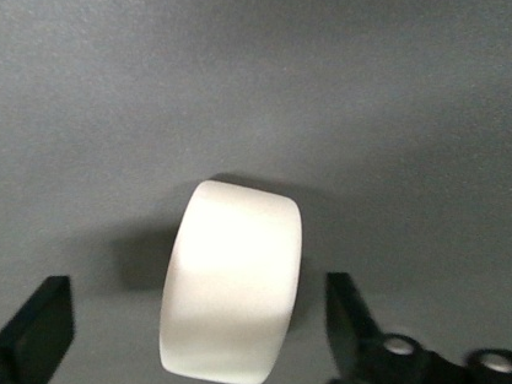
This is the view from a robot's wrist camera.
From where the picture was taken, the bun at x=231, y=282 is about 5.0 inches away.
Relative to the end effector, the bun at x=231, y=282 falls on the right.
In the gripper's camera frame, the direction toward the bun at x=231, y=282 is up.
